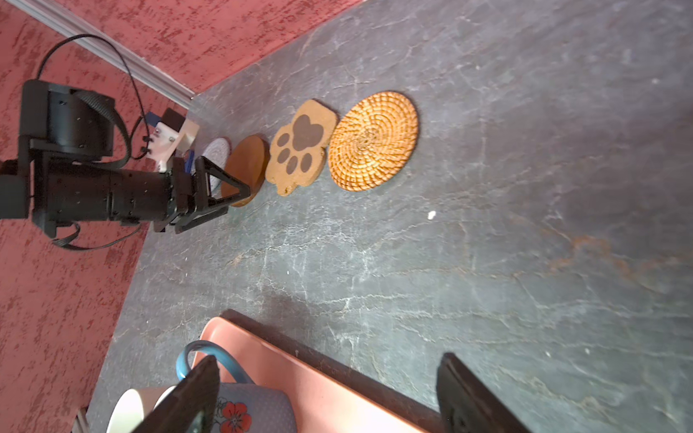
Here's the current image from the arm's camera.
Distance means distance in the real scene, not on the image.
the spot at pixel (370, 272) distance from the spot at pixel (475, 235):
9.2 cm
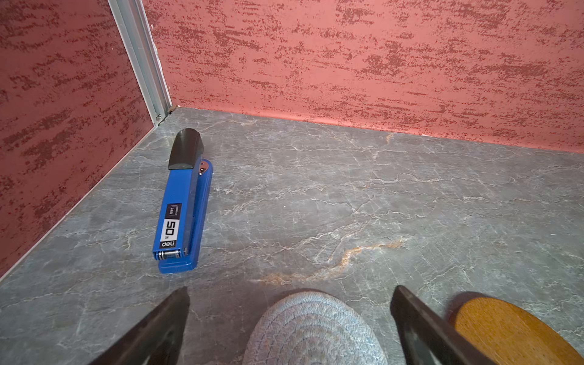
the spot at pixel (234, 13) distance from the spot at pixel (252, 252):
35.4 cm
